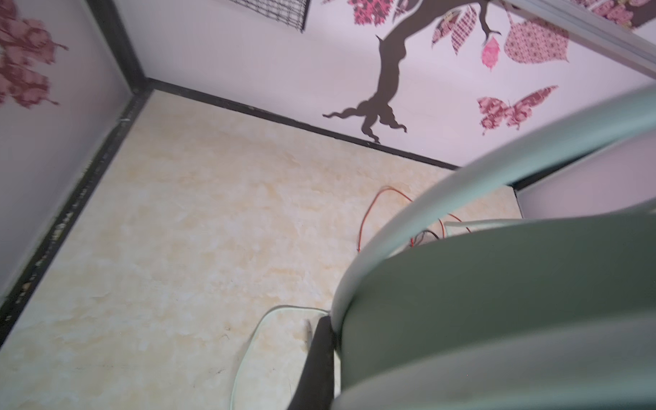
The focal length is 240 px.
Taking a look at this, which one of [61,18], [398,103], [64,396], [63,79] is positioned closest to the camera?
[64,396]

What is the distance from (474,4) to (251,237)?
23.69 inches

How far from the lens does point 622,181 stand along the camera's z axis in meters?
0.591

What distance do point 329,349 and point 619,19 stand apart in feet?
2.419

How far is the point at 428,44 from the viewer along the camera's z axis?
49.2cm

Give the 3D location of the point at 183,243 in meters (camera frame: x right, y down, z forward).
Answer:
(-0.273, 0.066, 0.475)

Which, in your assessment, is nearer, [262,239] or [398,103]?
[262,239]

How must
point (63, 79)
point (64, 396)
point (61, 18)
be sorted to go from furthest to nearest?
point (63, 79), point (61, 18), point (64, 396)

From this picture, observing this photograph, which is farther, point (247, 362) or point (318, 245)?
point (318, 245)

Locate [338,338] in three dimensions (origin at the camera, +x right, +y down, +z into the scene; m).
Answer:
(0.004, 0.045, 0.090)

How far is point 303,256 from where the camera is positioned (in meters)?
0.526

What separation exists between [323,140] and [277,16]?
0.928 ft

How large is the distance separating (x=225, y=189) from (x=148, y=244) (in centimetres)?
16.3

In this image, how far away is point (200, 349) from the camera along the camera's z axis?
0.422 metres

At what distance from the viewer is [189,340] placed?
0.422 m

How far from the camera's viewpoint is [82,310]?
0.402 metres

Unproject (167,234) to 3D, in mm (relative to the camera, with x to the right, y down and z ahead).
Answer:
(-303, 51, 473)

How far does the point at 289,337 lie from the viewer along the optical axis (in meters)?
0.461

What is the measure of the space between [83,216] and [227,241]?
0.799 ft

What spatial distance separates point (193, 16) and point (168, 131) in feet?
0.751

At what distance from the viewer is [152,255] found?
45.4 cm

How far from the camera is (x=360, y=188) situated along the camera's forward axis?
63.5 cm

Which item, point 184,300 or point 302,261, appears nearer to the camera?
point 184,300
